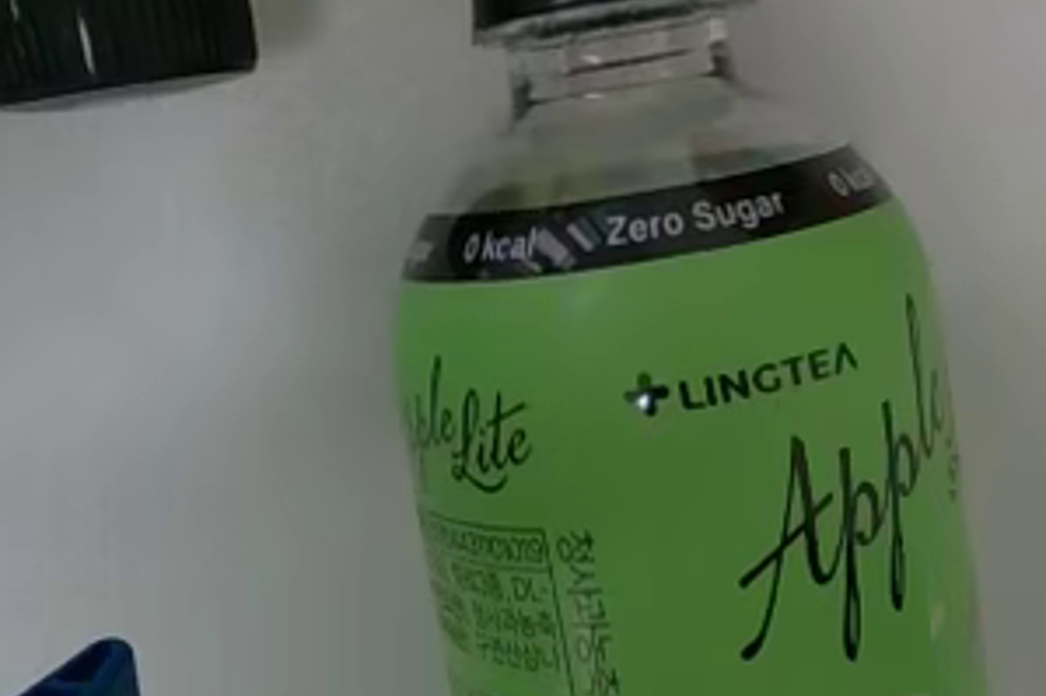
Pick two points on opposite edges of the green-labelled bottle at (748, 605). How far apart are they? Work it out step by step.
Physical size: about 5.8 cm
Edge pixels: (446, 649), (972, 574)
Size in the image = sqrt((972 - 446)^2 + (649 - 574)^2) = 531 px
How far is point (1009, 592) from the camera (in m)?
0.21
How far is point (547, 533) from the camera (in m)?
0.14
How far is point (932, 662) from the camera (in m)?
0.14
